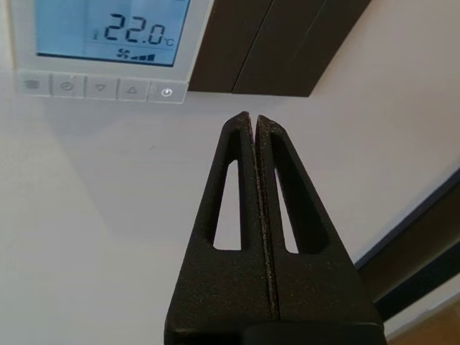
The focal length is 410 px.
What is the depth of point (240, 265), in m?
0.084
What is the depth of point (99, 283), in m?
0.417
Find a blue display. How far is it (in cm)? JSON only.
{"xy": [111, 5], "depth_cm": 17.1}
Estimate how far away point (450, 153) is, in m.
0.397
